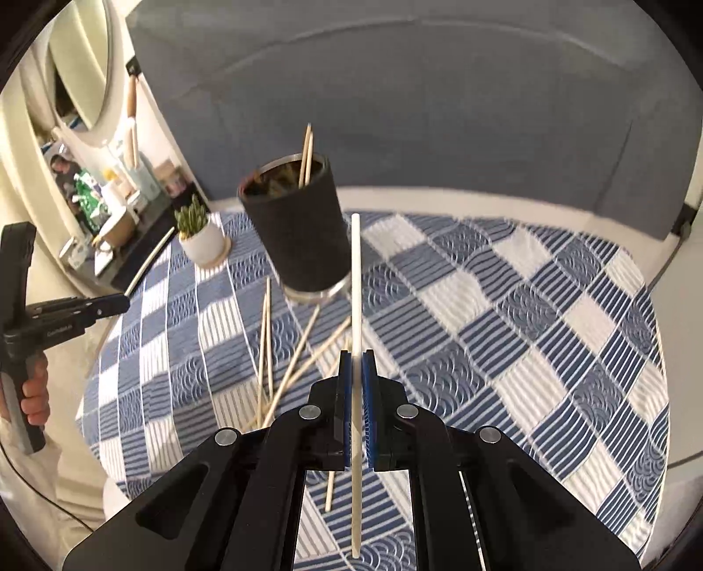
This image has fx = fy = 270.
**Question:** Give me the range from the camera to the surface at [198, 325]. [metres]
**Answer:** Around 0.376 m.

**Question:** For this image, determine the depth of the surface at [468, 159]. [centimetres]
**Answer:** Roughly 38.5 cm.

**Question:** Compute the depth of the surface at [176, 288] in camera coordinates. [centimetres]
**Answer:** The surface at [176, 288] sits about 44.4 cm away.

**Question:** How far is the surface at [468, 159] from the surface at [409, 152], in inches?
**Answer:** Approximately 4.0 in.

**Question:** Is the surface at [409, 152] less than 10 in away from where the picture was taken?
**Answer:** Nope.

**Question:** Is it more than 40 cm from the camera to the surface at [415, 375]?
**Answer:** Nope.

